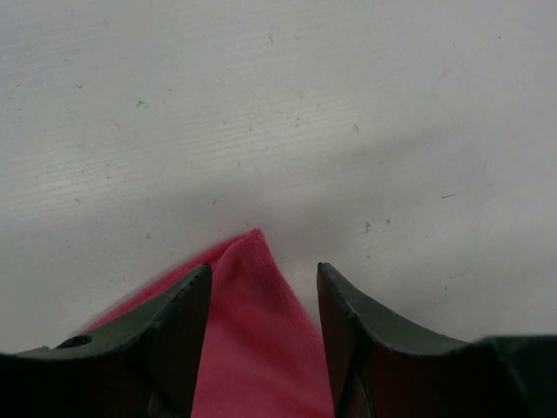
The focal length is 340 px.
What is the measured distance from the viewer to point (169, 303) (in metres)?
0.096

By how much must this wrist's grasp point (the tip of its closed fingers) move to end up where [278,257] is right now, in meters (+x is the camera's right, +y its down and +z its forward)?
(0.004, 0.005, 0.069)

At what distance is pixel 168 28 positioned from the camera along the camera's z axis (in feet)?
0.631

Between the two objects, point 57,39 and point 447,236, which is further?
point 447,236

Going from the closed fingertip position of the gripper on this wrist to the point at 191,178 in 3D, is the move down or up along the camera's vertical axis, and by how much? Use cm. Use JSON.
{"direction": "up", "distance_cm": 4.4}

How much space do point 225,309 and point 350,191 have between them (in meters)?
0.108

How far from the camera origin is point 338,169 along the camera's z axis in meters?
0.219

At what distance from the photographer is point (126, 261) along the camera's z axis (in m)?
0.200

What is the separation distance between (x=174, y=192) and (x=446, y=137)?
7.20 inches

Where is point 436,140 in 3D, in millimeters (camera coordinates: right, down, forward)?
(104, -48, 230)

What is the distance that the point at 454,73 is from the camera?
0.227 meters

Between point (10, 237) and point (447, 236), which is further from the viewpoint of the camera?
point (447, 236)

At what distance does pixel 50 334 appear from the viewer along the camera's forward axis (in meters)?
0.197

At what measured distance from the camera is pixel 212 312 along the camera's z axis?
199 mm

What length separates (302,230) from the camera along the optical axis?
21.8cm

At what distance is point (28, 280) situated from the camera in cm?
19.2

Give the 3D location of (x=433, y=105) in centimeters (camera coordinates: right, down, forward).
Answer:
(10.1, -7.1, 22.7)

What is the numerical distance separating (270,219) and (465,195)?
0.139 m

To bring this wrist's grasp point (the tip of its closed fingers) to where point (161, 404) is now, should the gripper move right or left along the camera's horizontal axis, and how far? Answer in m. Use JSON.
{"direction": "left", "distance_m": 0.022}

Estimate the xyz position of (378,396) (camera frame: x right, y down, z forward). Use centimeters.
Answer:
(1.7, 3.4, 6.2)

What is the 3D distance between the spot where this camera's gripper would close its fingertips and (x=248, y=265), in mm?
56

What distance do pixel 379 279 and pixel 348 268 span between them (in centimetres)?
2.5

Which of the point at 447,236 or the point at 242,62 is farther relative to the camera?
the point at 447,236

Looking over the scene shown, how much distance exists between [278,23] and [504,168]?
0.186 m

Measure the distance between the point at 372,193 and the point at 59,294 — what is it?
0.201 metres
